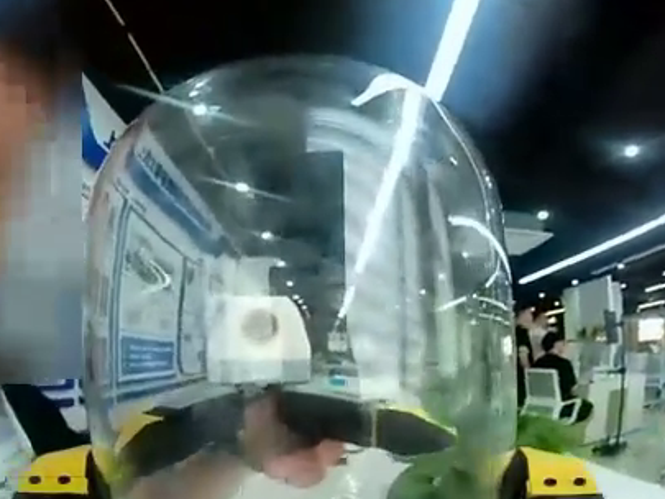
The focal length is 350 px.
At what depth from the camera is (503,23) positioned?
1.573 metres

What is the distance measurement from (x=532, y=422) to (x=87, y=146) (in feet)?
7.495

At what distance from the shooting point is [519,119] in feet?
7.476

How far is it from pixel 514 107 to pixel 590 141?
796 mm

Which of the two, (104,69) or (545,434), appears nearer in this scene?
(545,434)

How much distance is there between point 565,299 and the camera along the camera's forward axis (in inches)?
164.93

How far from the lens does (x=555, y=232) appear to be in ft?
11.498

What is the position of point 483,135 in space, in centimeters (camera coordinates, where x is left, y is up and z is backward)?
(-123.1, 94.7, -254.4)

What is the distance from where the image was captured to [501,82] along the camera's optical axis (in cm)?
201.8

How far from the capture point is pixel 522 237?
3.550 metres

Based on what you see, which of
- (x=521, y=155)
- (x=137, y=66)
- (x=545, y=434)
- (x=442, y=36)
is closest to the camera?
(x=545, y=434)

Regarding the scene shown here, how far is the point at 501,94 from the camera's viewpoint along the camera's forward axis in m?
2.118

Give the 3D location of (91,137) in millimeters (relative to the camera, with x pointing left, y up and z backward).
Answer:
(1403, 712, -1622)

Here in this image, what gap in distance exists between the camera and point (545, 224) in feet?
11.264

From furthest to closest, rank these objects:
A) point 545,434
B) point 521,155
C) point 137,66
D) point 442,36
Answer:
point 521,155
point 137,66
point 442,36
point 545,434

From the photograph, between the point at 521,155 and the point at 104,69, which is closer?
the point at 104,69

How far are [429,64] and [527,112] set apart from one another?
34.53 inches

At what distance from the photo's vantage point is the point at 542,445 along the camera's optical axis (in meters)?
0.407

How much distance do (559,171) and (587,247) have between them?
5.349ft

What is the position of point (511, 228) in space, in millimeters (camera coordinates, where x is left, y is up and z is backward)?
(-1944, 259, -3427)

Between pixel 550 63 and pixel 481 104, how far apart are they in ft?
2.151

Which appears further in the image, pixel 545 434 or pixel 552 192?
pixel 552 192

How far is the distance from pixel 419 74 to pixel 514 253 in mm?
2830
